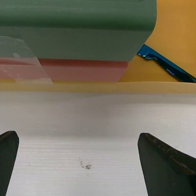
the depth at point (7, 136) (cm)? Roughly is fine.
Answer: 13 centimeters from the camera.
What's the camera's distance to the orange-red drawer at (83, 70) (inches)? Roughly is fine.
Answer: It's 8 inches away.
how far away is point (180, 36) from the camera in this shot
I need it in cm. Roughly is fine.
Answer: Around 36 centimeters.
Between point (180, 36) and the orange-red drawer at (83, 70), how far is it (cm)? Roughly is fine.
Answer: ~22 centimeters
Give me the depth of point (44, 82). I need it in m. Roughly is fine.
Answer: That's 0.27 meters.
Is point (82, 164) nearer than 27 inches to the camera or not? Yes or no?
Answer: Yes
